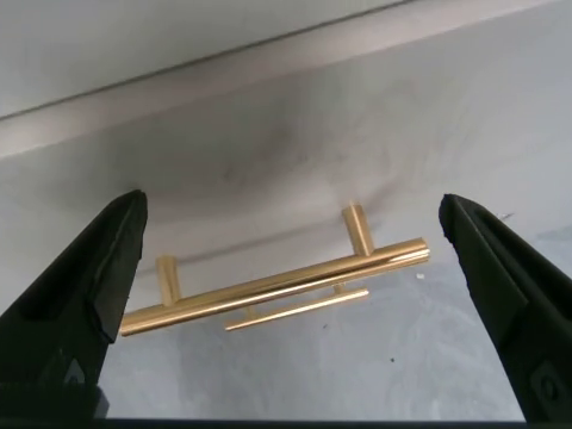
depth to the spot at x=262, y=375 (metres) ... 0.602
camera-to-spot at x=431, y=370 distance (metres) ... 0.576
camera depth of the spot at x=434, y=411 (metres) ... 0.554
distance camera to the spot at x=163, y=404 (metres) ... 0.607
the spot at x=242, y=365 depth (from camera) (metres) ... 0.610
